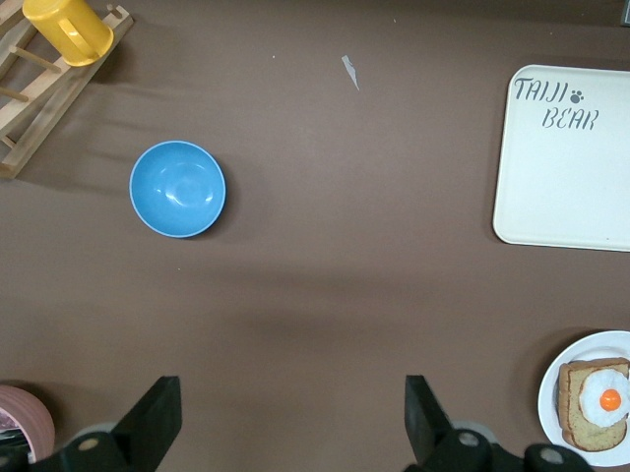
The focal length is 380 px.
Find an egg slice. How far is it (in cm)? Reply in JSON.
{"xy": [604, 395], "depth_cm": 57.0}
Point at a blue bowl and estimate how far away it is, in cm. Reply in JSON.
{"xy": [175, 181], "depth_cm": 56.4}
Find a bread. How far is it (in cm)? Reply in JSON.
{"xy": [592, 438], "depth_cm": 57.8}
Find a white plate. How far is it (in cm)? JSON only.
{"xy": [608, 343], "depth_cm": 58.2}
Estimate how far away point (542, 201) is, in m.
0.58
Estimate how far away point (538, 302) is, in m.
0.60
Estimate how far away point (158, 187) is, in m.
0.56
